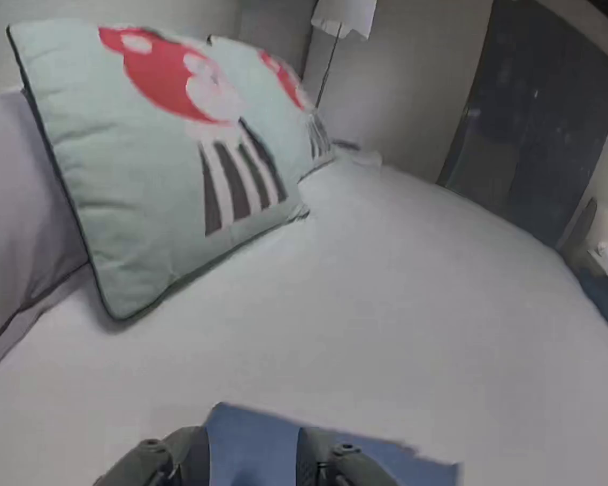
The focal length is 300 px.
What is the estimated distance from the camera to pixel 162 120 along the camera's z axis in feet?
0.97

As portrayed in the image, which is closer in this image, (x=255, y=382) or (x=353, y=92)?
(x=255, y=382)

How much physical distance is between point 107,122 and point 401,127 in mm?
2562

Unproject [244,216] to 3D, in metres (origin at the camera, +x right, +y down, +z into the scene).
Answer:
(-0.072, -0.033, 0.369)

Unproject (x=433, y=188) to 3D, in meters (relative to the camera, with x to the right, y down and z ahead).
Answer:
(0.499, -0.224, 1.126)

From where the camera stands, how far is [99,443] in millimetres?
154

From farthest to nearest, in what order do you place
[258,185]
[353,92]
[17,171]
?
[353,92] > [258,185] > [17,171]

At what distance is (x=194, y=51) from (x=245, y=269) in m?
0.34

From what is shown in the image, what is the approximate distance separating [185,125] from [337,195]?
1.476 ft

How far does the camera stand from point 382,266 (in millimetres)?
482

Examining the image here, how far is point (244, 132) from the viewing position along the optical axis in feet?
1.32

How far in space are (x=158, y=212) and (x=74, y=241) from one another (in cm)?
11.4

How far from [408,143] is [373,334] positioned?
248.9 cm

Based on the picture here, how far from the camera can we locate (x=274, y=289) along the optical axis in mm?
363

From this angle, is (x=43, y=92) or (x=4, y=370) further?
(x=43, y=92)

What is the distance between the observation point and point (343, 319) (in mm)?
349

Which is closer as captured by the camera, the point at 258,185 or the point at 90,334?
the point at 90,334

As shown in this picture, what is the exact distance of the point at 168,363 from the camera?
9.28 inches

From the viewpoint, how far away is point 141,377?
215 millimetres

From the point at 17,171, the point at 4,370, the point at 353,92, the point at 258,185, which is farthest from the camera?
the point at 353,92

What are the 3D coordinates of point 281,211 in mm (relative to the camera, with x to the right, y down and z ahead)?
(-33, -47, 456)

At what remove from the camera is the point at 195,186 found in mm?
311

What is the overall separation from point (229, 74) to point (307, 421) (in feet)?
1.67
